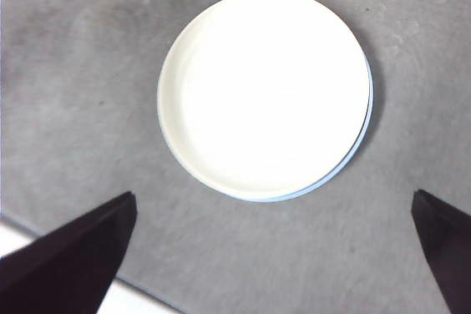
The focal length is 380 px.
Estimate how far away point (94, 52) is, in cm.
45.4
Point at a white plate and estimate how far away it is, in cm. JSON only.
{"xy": [265, 88], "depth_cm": 39.2}
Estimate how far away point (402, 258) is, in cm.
32.2
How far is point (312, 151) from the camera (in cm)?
36.3
